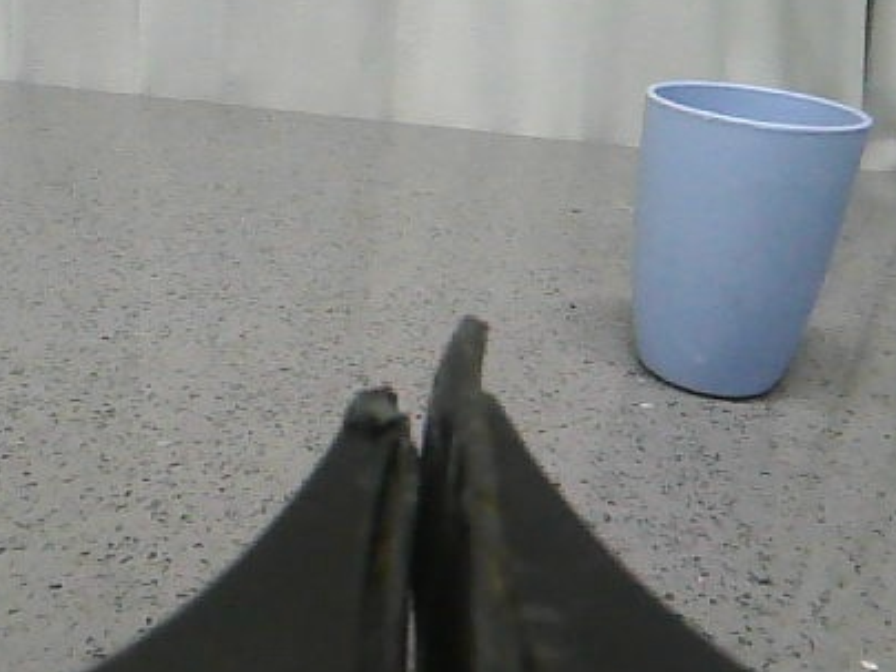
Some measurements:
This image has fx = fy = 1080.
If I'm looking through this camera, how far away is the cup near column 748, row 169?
36.4 centimetres

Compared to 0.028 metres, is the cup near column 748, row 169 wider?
yes

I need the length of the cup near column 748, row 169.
12.2 centimetres

